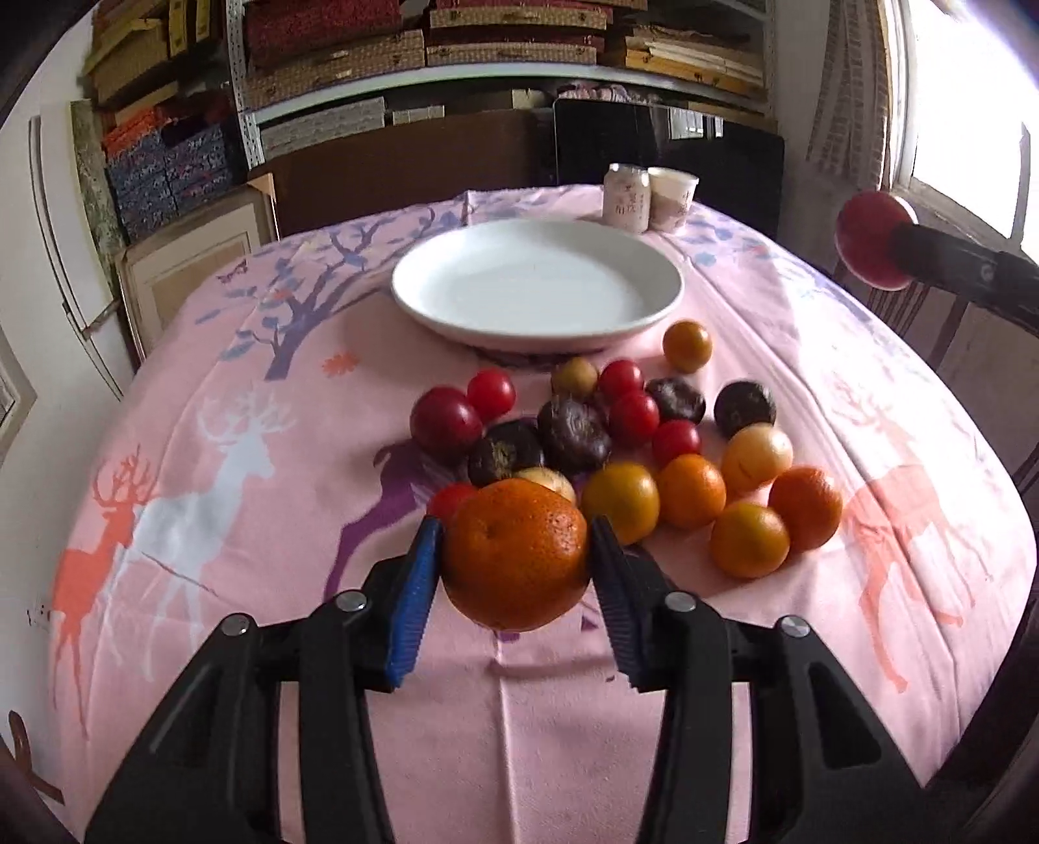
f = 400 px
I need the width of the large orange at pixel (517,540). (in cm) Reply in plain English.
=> That'd be about 4 cm.
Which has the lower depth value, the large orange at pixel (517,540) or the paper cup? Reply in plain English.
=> I'd say the large orange.
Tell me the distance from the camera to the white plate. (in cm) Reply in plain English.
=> Roughly 36 cm.
